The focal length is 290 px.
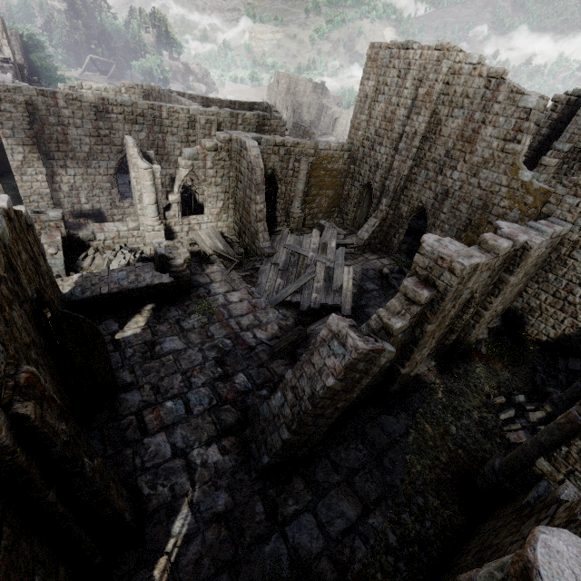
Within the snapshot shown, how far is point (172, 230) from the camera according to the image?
1775cm

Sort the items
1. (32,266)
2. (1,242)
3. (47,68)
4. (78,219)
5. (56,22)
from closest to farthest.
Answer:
(1,242), (32,266), (78,219), (47,68), (56,22)

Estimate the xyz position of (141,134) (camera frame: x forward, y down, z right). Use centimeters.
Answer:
(1741, -933, -895)

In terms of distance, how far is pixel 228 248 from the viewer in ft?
57.2

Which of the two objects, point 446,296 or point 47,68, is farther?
point 47,68

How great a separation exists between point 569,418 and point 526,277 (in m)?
9.12

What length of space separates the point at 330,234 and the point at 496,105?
33.4 feet

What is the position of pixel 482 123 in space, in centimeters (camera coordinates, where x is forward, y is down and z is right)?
(1505, -868, 995)

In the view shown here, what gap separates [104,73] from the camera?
6069 cm

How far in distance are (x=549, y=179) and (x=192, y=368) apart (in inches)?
1008

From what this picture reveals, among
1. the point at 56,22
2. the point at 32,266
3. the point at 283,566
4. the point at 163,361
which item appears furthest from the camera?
the point at 56,22

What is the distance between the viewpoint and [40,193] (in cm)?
1597

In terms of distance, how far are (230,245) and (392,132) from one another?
13137mm

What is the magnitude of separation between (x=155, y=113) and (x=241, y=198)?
277 inches

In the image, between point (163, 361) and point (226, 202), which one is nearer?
point (163, 361)

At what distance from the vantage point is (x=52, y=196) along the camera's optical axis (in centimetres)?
1656

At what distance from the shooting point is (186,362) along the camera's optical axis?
1079 cm

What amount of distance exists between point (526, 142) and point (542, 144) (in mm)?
9250

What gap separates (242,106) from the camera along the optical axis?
2914 cm

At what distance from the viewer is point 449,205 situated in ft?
56.6

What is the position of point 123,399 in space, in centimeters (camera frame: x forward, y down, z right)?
(927, 349, -535)

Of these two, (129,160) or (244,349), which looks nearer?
(244,349)

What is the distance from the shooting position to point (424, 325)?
8586 millimetres
